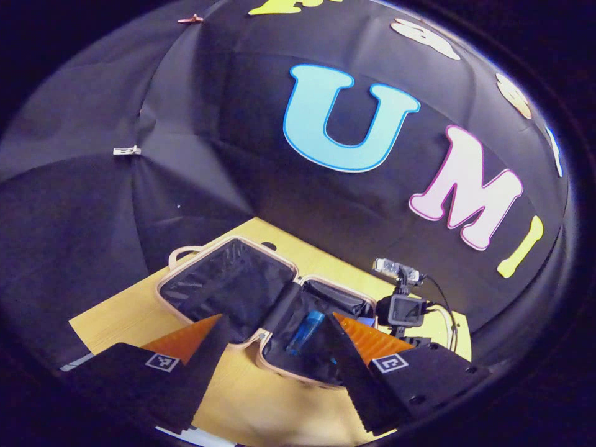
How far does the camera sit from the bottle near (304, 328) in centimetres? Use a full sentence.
The depth of the bottle near (304, 328) is 37 cm.

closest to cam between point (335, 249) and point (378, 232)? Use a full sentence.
Measured from the camera, the closer of point (335, 249) and point (378, 232) is point (378, 232).

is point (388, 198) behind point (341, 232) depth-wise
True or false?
False.

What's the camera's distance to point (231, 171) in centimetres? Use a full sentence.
The camera is separated from point (231, 171) by 65 cm.

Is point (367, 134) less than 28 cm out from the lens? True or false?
False.

